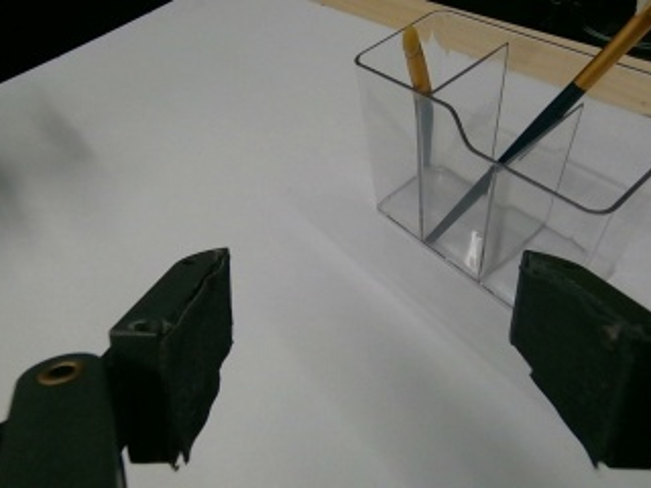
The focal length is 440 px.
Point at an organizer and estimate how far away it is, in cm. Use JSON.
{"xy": [562, 204], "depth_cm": 15.5}
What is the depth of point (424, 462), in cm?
18.8
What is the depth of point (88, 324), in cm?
26.8
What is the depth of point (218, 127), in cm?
37.5
